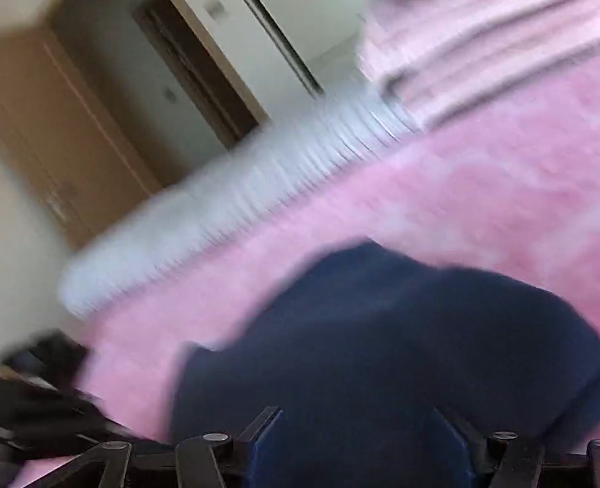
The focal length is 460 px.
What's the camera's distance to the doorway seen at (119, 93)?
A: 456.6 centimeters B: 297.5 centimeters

B

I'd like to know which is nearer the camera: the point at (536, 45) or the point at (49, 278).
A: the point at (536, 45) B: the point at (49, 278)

A

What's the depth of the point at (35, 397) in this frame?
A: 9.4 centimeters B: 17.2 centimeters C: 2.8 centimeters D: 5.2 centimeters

B

